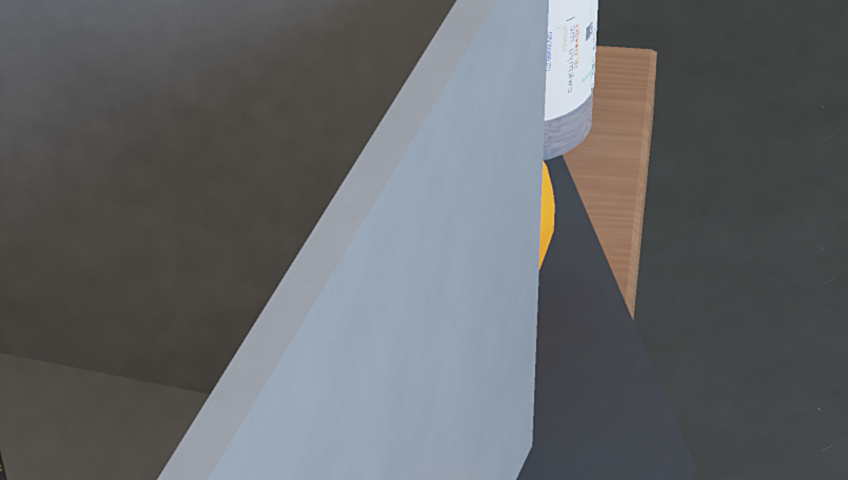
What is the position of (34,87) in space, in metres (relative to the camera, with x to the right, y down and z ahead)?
(-0.107, -0.042, 0.904)

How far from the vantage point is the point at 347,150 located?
2.899ft

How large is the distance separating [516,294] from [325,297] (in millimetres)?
186

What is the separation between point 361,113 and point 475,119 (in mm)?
85

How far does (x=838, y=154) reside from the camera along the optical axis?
2530 millimetres

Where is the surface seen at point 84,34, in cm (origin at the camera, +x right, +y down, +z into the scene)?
(-9.2, -5.5, 89.0)

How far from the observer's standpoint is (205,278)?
921 mm

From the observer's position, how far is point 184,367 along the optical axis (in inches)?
37.04

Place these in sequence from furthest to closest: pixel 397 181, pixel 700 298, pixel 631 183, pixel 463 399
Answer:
1. pixel 700 298
2. pixel 631 183
3. pixel 463 399
4. pixel 397 181

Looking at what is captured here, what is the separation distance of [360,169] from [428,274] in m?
0.055

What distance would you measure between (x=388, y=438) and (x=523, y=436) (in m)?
0.153

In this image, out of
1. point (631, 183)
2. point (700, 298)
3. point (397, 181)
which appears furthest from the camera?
point (700, 298)

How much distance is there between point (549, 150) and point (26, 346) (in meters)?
0.195

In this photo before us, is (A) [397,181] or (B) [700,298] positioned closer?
(A) [397,181]

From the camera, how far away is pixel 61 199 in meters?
0.922

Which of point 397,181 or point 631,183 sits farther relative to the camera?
point 631,183

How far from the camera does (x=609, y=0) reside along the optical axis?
272.8 centimetres

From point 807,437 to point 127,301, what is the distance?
1.340m

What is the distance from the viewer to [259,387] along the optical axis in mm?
662

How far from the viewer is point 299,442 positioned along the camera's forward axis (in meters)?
0.695

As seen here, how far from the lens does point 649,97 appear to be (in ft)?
3.588

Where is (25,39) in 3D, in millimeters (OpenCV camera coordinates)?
(-108, -55, 896)

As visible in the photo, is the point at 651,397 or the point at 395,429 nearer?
the point at 395,429
